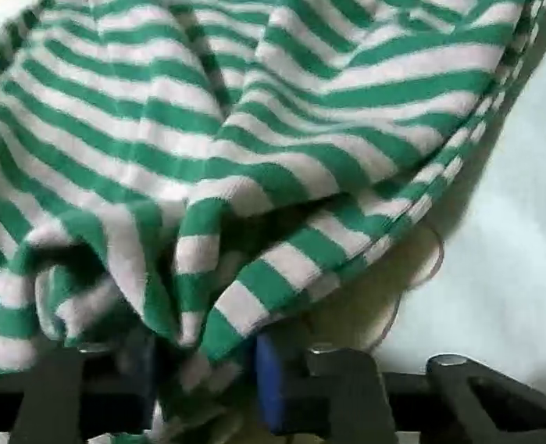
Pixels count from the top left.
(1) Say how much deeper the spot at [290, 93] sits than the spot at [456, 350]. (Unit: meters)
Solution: 0.056
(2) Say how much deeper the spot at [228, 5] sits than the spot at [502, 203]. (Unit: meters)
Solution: 0.096
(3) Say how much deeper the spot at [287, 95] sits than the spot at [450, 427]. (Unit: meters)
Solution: 0.131
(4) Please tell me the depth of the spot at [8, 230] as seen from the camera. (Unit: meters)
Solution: 0.215
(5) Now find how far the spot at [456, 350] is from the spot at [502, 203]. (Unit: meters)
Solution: 0.051
